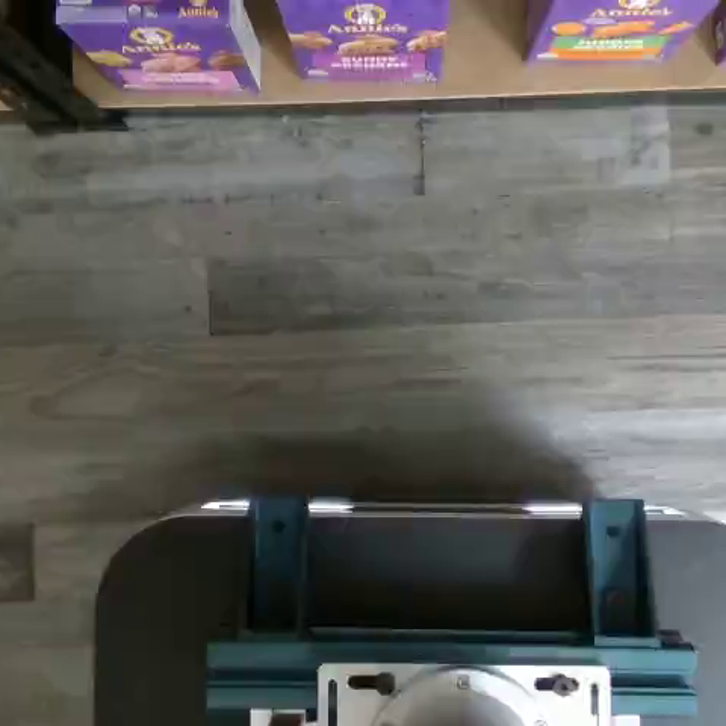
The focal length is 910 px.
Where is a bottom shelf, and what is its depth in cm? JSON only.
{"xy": [484, 68], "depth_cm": 91.8}
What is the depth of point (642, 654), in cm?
57.2
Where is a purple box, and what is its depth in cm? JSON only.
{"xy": [161, 44], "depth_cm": 77.4}
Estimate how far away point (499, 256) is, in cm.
98.6
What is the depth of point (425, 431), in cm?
98.4
